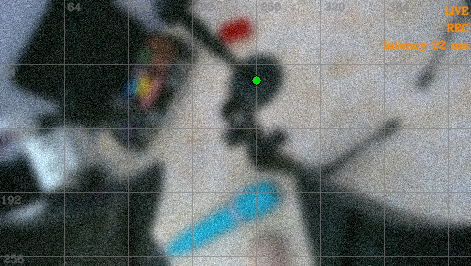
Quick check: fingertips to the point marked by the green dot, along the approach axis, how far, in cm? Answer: ~27 cm
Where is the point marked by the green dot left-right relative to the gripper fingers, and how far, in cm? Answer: right by 4 cm
